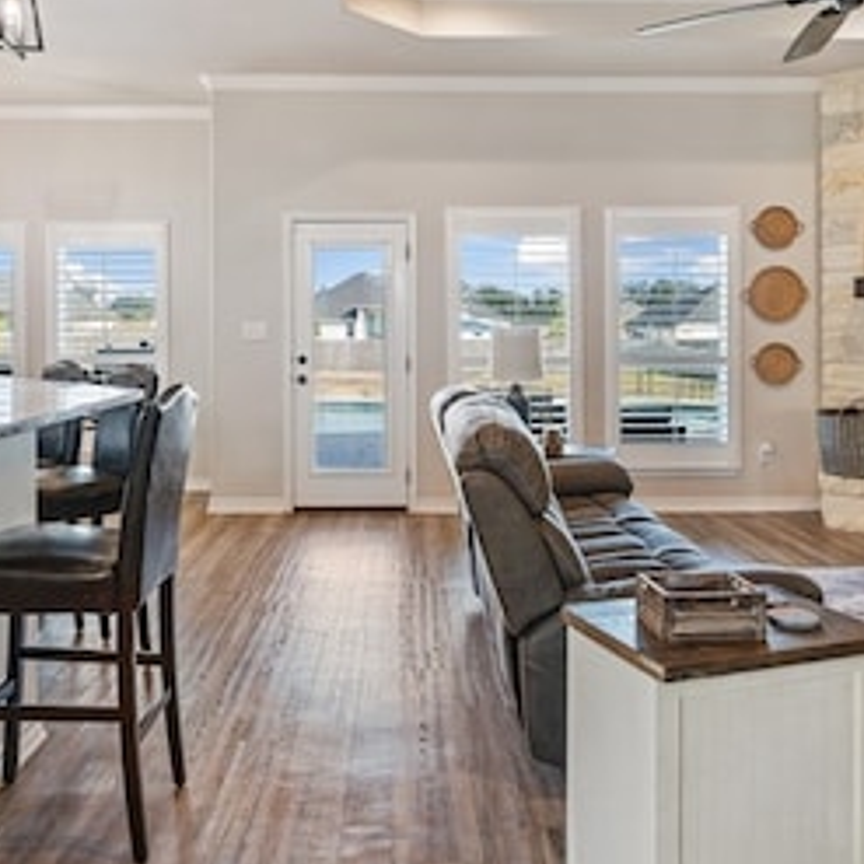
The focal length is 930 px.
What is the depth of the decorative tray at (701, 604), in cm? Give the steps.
Endpoints: (636, 610), (768, 606)
Actual size ≈ 27.3 cm
Size in pixels = sqrt((768 - 636)^2 + (610 - 606)^2) = 132 px
Distance = focal length * actual size / size in pixels = 930 * 27.3 / 132 = 192.3 cm
